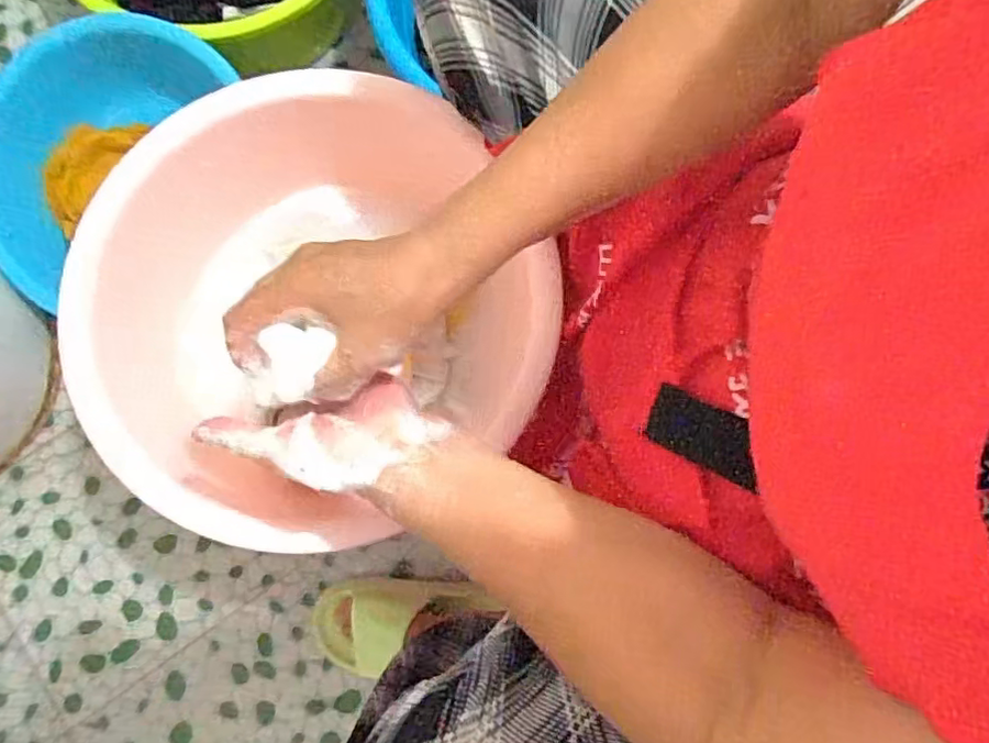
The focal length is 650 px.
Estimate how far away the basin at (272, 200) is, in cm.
57.4
